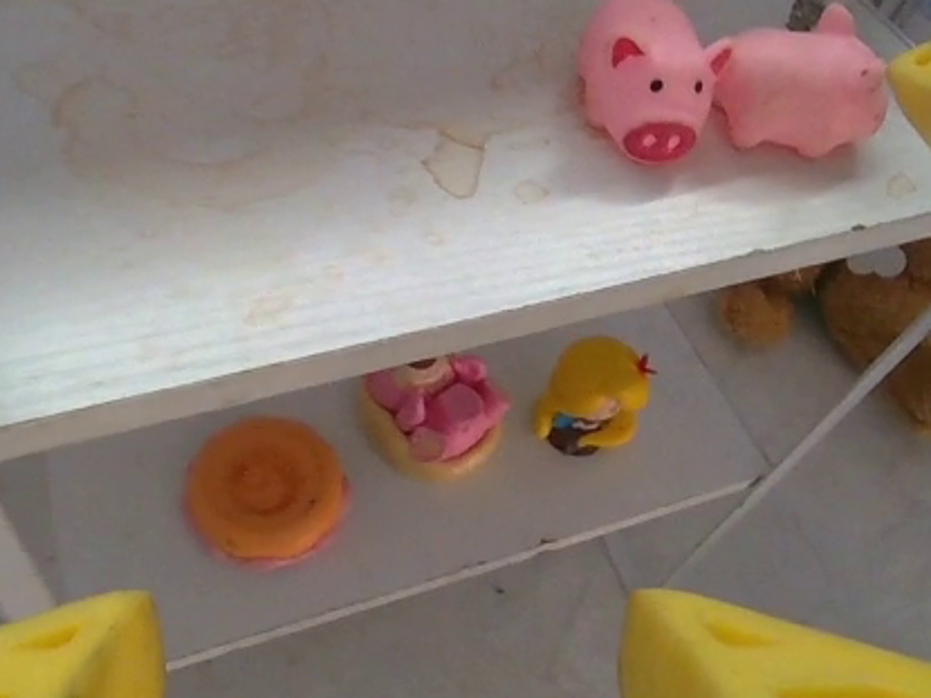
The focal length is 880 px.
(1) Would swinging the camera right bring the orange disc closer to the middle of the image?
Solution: no
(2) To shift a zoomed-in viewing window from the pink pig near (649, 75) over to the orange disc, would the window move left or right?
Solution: left
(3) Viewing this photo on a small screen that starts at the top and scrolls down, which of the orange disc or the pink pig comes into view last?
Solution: the orange disc
